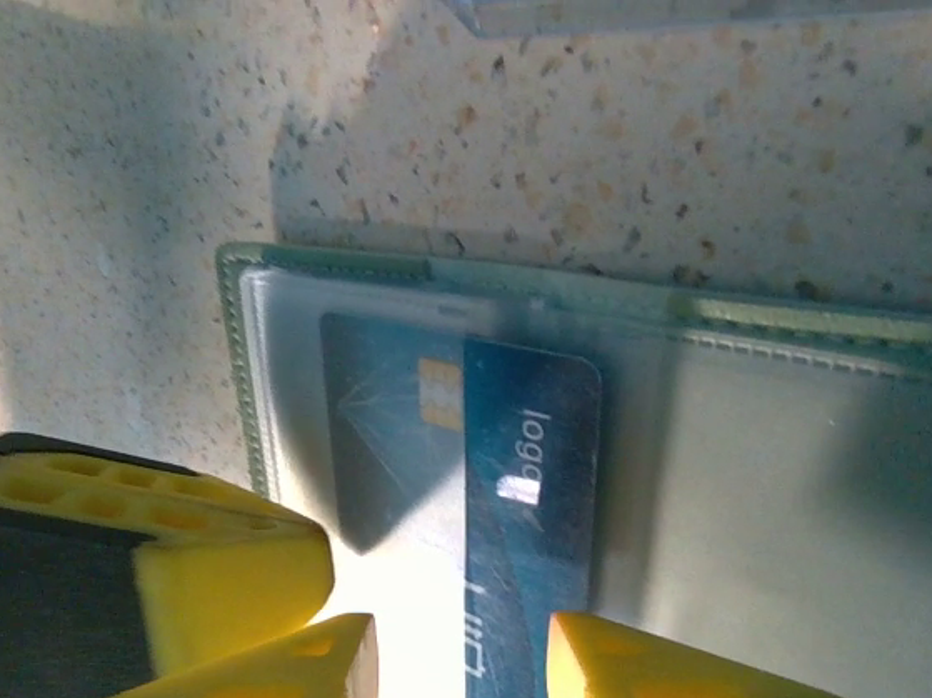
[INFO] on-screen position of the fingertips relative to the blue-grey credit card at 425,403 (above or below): below
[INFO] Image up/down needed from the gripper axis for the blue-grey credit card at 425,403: up
